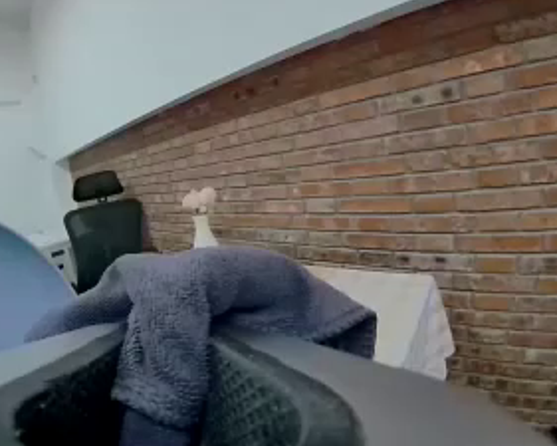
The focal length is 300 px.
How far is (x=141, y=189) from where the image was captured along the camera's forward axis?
6.005 feet

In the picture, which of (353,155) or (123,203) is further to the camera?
(123,203)

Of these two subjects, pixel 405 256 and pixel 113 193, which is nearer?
pixel 405 256

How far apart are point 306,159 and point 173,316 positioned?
1.06 metres

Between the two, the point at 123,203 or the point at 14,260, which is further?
the point at 123,203

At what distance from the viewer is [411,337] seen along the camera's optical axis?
0.64 meters

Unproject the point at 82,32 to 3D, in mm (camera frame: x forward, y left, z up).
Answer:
(1492, 1280, 1334)

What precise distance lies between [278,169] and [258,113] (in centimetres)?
23.6

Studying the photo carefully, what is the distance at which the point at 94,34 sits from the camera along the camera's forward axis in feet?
4.66

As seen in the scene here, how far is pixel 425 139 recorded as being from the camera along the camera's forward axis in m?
0.89

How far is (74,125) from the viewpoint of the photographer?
1.92 meters

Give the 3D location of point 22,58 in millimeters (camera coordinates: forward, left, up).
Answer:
(2118, 2685, 1800)

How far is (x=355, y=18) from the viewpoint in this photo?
744 millimetres

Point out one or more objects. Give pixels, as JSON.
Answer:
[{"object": "cloth", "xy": [201, 326]}]

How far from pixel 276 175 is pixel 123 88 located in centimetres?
102.5

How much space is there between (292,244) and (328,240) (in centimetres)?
15.8

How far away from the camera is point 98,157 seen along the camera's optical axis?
6.961 ft

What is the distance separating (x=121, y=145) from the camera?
1.84 m
